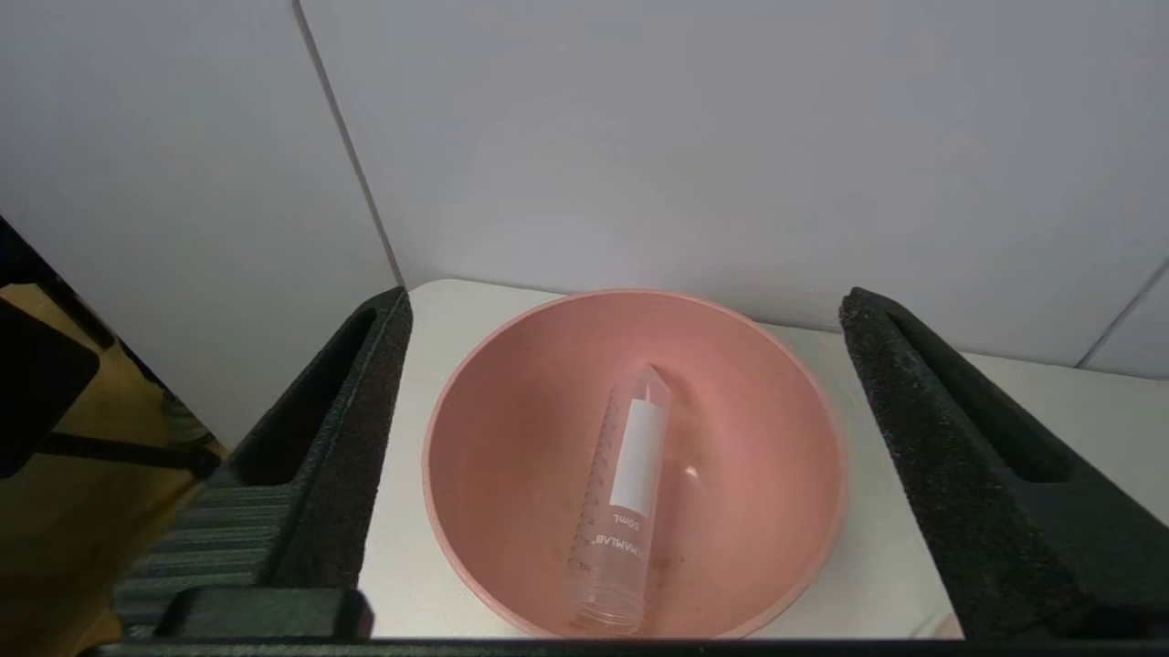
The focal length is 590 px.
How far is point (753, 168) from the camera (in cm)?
27.5
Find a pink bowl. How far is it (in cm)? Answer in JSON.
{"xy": [753, 466], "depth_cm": 24.9}
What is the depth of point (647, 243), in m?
0.32
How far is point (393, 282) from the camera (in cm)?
40.0
